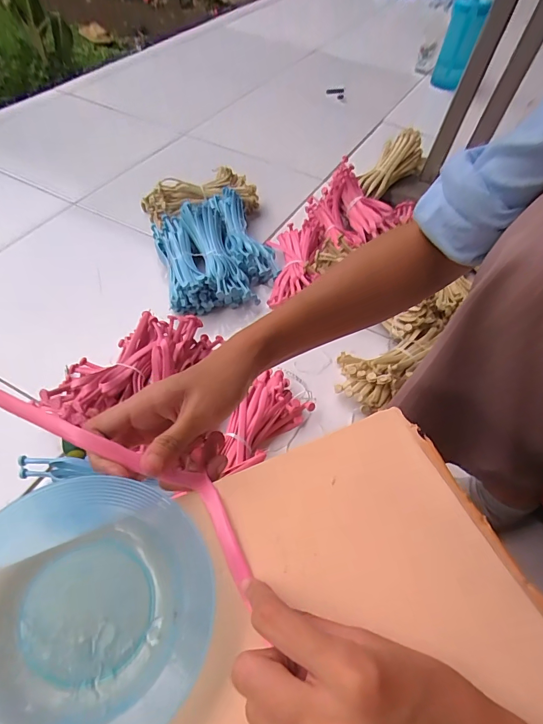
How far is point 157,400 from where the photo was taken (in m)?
0.237

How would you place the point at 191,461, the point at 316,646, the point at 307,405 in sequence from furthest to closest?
the point at 307,405 > the point at 191,461 > the point at 316,646

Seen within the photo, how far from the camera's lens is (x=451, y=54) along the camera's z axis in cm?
124.4

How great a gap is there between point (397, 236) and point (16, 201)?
86.8 cm

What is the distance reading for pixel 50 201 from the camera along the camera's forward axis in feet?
2.829

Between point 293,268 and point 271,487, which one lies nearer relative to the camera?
point 271,487

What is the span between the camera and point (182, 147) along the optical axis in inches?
39.85

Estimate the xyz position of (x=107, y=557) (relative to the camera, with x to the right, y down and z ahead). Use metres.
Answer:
(-0.091, 0.109, 0.200)

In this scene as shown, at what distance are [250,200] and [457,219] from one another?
22.98 inches

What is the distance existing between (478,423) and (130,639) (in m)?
0.314

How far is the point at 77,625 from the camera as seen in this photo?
7.02 inches

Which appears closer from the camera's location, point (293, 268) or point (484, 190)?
point (484, 190)

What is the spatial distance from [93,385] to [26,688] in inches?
12.12

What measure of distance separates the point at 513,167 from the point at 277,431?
37.4 centimetres

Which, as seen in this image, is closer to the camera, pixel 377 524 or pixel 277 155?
pixel 377 524

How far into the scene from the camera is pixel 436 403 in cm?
34.2

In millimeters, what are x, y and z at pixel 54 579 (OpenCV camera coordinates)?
(-116, 117, 189)

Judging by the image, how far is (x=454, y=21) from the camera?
1193 mm

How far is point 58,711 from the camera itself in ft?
0.496

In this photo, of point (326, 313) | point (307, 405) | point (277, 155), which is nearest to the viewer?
point (326, 313)

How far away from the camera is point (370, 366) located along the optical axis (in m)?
0.582

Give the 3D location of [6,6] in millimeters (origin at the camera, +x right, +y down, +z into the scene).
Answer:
(-1050, -1376, 1707)

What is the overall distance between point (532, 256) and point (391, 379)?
1.070 ft
